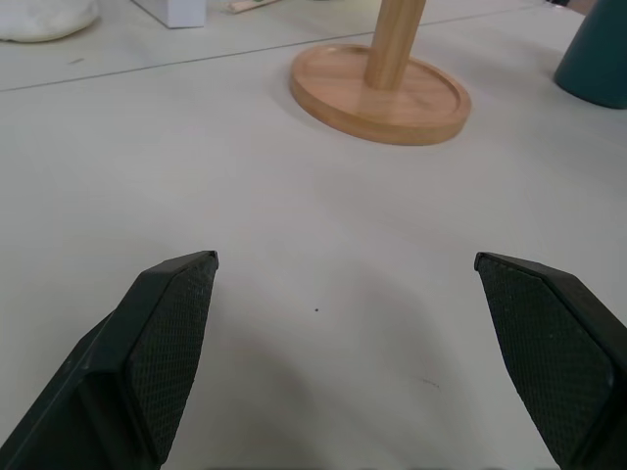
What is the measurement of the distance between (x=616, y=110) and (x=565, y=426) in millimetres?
395

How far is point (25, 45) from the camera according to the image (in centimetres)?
24.6

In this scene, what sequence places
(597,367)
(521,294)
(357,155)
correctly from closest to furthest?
(597,367) < (521,294) < (357,155)

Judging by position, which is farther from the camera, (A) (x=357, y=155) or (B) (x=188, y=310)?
(A) (x=357, y=155)

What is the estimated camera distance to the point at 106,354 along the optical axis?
5.9cm

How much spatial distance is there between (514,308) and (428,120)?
0.182 metres

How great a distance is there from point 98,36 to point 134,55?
3.7 cm

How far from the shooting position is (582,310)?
0.220 ft

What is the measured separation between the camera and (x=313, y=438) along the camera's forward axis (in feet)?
0.354

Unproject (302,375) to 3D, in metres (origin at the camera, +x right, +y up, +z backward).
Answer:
(-0.003, -0.043, -0.120)

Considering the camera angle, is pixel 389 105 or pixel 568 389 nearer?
pixel 568 389

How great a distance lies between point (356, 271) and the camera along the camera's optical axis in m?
0.154

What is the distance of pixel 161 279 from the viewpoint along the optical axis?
2.96 inches

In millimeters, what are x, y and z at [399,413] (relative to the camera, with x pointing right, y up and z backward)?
(26, -54, -117)

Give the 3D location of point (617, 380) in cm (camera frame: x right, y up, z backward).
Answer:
(4.6, -2.2, -5.7)

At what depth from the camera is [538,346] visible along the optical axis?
0.074 metres

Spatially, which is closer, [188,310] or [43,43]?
[188,310]

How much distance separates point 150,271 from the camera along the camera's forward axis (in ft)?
0.257

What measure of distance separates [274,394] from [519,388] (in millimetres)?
66

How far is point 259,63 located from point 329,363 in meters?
0.238

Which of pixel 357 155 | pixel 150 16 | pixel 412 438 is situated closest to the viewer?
pixel 412 438

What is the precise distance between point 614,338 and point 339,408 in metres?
0.076

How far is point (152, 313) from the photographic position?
0.218 feet
